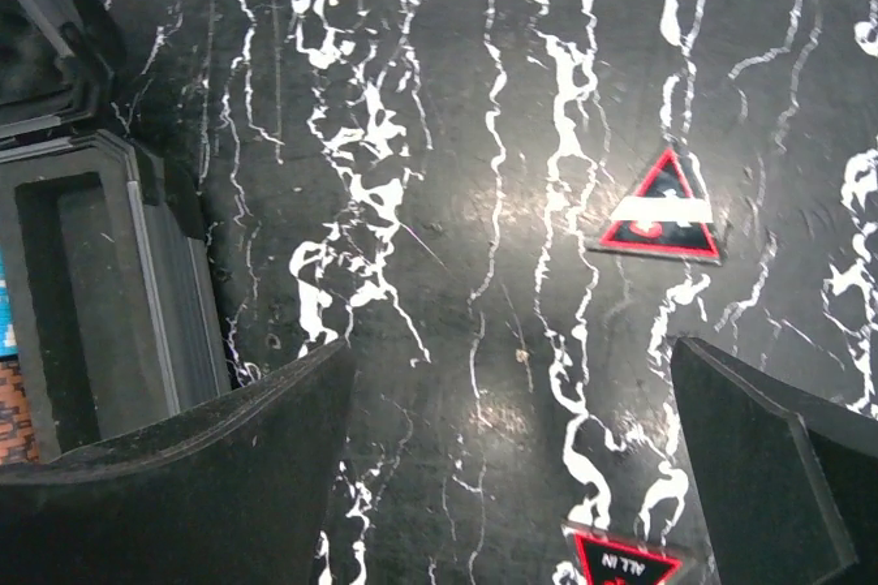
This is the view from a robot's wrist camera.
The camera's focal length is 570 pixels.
Relative to the jaws, the side-to-side position of the red triangle at (661, 219) is 2.9 inches to the right.
The TCP must translate sideways to align with the case, by 7.9 inches to the left.
The forward offset of the red triangle at (661, 219) from the gripper's fingertips along the gripper's pointing direction is 4.8 inches.
